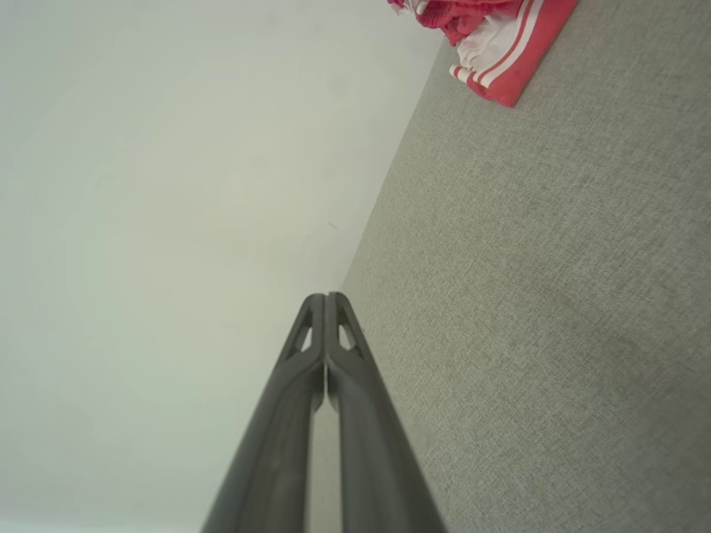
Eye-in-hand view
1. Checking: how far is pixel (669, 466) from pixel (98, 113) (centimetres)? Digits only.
68.8
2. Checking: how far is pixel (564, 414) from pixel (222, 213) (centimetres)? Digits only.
56.7
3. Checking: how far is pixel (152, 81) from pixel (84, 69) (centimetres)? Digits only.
9.4
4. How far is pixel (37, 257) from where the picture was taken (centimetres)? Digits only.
60.5
